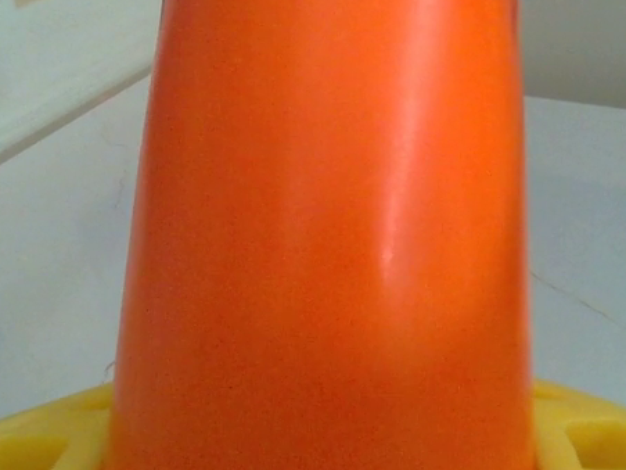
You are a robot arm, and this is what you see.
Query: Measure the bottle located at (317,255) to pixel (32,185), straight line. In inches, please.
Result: The distance from the bottle located at (317,255) to pixel (32,185) is 17.4 in.
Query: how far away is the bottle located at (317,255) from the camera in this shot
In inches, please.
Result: The camera sees the bottle located at (317,255) at a depth of 2.1 in.
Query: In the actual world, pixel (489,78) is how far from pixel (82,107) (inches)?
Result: A straight line from pixel (489,78) to pixel (82,107) would be 22.3 in long.
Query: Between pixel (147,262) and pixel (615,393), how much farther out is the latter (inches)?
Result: The distance from the camera to pixel (615,393) minus the distance to pixel (147,262) comes out to 8.5 in.
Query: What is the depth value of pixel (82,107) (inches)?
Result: From where the picture was taken, pixel (82,107) is about 21.7 in away.
